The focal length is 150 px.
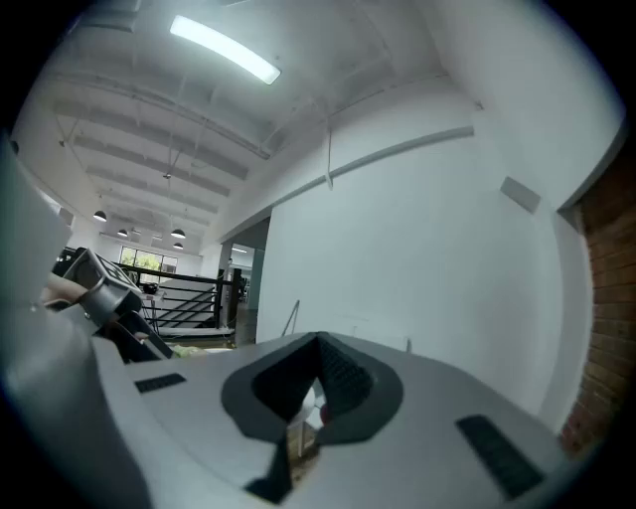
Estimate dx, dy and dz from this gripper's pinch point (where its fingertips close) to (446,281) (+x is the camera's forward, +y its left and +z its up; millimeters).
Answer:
(525, -665, -86)

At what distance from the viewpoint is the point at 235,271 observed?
2.61 m

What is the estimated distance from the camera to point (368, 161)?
111.0 cm

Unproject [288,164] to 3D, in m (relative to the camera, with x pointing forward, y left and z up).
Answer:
(1.915, 0.429, 1.279)

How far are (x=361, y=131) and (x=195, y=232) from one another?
7.84 m

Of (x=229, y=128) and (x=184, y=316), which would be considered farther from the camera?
(x=184, y=316)

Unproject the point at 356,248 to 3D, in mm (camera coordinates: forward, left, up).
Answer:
(1035, -262, 48)

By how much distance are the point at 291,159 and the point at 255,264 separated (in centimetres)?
410.4

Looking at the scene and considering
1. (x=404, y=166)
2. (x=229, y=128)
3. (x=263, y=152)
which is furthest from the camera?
(x=263, y=152)

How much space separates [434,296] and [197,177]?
18.283ft

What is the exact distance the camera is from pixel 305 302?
1.23 metres

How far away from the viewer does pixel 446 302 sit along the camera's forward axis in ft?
1.99

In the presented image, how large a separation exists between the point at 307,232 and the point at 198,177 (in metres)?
4.47

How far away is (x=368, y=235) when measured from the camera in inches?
39.17

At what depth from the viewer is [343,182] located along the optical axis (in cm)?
125.1

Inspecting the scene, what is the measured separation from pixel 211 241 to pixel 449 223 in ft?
20.25

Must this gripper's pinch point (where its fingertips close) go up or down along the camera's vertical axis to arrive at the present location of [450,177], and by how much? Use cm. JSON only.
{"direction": "up", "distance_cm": 52.8}

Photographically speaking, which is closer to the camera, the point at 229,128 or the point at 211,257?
the point at 229,128

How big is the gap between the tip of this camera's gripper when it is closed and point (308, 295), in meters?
1.16

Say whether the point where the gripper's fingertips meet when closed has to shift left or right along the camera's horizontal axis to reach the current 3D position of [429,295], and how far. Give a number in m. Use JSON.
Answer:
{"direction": "right", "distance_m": 0.591}

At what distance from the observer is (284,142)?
2.21 meters

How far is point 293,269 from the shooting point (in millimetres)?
1429

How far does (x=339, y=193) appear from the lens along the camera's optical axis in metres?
1.25

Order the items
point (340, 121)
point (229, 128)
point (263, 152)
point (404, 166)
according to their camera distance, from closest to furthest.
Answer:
point (404, 166), point (340, 121), point (229, 128), point (263, 152)

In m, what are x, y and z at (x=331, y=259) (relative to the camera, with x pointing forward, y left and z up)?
(1.156, -0.096, -0.040)

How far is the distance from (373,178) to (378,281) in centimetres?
78.3

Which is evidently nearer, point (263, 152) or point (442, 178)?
point (442, 178)
